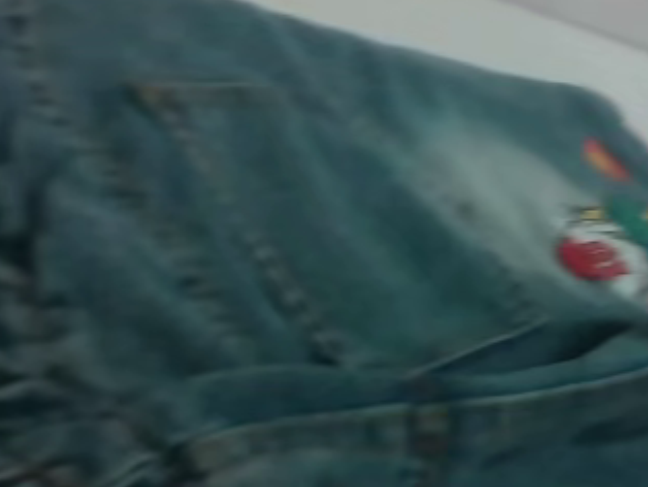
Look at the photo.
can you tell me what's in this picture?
a blurry close-up of a blue denim garment with visible seams and a colorful red, white and green design near the right edge, lying on a pale surface.

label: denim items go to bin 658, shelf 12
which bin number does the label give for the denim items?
the label says bin 658.

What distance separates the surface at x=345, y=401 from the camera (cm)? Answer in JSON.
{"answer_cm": 29.3}

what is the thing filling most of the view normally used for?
it's a piece of denim clothing, so it's normally used for wearing.

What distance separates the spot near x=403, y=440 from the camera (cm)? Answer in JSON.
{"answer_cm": 29.9}

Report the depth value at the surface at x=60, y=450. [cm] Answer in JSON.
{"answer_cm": 24.0}

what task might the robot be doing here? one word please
folding

